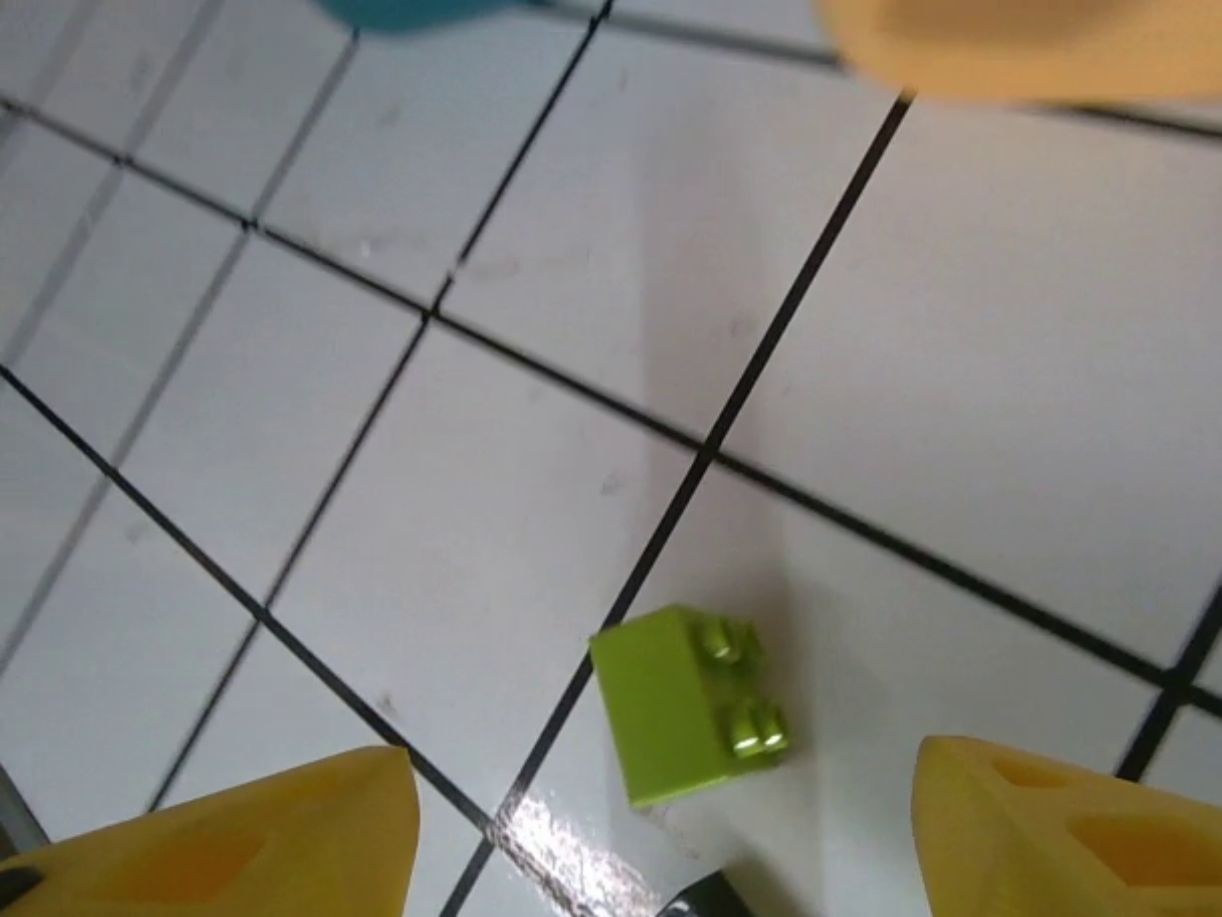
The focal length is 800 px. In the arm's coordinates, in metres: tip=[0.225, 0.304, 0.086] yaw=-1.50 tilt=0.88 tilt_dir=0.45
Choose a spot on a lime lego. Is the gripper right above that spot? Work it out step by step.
Lime lego: at (690, 704)
Going straight down, the gripper lands at: (813, 775)
Offset right in the image ≈ -0.012 m
Offset up in the image ≈ 0.013 m
Image right, in the arm's axes = (cos(yaw), sin(yaw)) = (cos(-1.50), sin(-1.50)) = (0.071, -0.997)
Image up, in the arm's axes = (-sin(yaw), cos(yaw)) = (0.997, 0.071)
Move = offset right × image right + offset up × image up = -0.012 × (0.071, -0.997) + 0.013 × (0.997, 0.071) = (0.012, 0.013) m
Goal = tip + move = (0.225, 0.304) + (0.012, 0.013) = (0.237, 0.317) m
Length of the move = √(0.012² + 0.013²) = 0.018 m
Lined up (within 0.02 m)? 0.018 < 0.02, so yes
